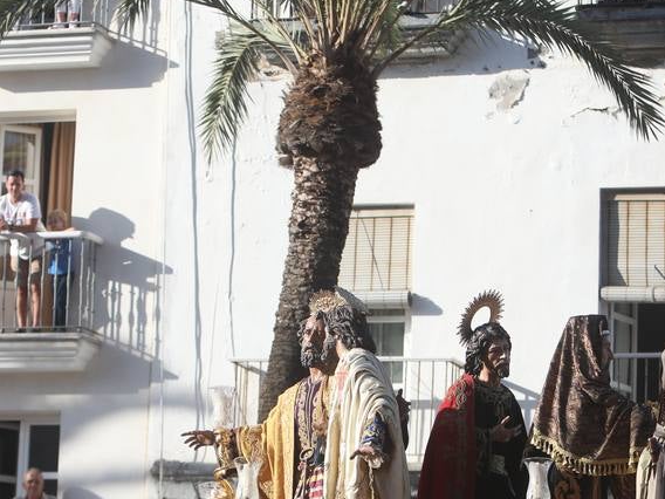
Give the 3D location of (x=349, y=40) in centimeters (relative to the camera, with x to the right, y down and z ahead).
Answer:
(14, -177, 2145)

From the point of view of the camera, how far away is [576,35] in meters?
22.3

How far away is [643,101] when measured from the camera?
75.0ft

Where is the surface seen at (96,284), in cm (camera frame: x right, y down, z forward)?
(-243, 36, 2606)

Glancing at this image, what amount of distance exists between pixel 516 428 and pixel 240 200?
12102 mm

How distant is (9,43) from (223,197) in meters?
2.77

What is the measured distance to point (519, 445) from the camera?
14.1m

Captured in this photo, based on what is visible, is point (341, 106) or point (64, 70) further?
point (64, 70)

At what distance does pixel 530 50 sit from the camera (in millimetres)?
25001

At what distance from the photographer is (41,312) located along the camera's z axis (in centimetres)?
2592

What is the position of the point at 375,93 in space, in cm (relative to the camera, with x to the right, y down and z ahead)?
(37, -134, 2170)

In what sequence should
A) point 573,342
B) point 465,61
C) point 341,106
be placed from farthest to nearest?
point 465,61
point 341,106
point 573,342

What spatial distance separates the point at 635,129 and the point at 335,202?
3747 mm

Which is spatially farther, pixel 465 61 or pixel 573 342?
pixel 465 61

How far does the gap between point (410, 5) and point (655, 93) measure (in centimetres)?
286

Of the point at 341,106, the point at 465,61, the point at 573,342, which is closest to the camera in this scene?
the point at 573,342

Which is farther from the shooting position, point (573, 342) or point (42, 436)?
point (42, 436)

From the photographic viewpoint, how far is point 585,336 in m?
13.8

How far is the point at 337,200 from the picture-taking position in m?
21.6

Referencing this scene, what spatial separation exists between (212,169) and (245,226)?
0.71 m

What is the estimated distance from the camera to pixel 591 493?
13.9m

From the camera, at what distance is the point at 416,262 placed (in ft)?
81.9

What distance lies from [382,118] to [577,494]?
12.0 m
